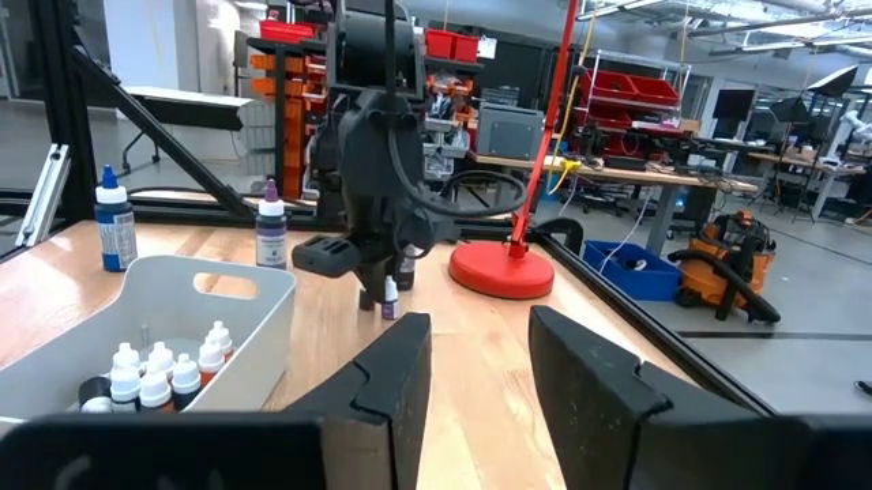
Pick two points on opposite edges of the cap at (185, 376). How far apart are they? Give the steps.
Actual span ≈ 2.6 cm
Edge pixels: (185, 354), (185, 392)
Apparent span = 392 - 354 = 38 px
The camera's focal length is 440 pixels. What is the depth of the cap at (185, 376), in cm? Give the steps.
Depth = focal length * actual span / apparent span = 440 * 2.6 / 38 = 30.1 cm
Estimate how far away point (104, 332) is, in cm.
31.7
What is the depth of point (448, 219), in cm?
40.7
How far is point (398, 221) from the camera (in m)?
0.403
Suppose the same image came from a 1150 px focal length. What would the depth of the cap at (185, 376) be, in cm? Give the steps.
Depth = focal length * actual span / apparent span = 1150 * 2.6 / 38 = 78.7 cm
